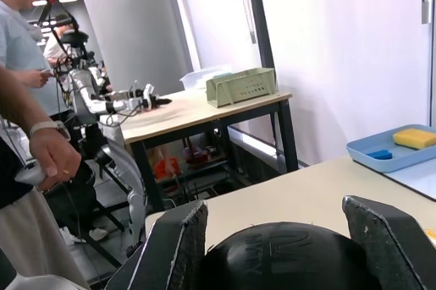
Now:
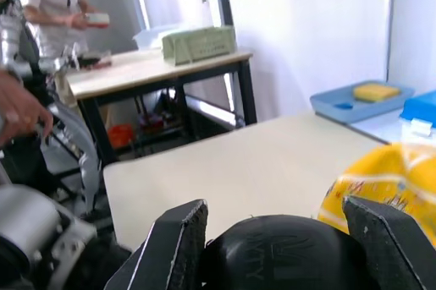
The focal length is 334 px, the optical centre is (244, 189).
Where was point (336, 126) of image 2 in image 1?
[374, 175]
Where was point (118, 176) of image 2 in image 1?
hidden
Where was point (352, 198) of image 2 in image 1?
on the gripper
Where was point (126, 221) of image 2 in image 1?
hidden
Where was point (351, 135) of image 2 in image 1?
[389, 187]
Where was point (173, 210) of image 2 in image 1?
on the gripper
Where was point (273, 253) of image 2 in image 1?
on the gripper
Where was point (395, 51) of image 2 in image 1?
out of view
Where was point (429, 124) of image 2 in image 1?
out of view
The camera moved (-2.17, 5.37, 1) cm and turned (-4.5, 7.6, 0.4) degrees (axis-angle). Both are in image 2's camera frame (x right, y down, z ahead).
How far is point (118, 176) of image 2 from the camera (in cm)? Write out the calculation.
Same point in image 1: hidden, so can't triangulate
Estimated depth ≈ 73.1 cm
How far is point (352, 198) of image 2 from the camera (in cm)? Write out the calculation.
Same point in image 1: it moves with the camera, so can't triangulate
Estimated depth ≈ 9.2 cm
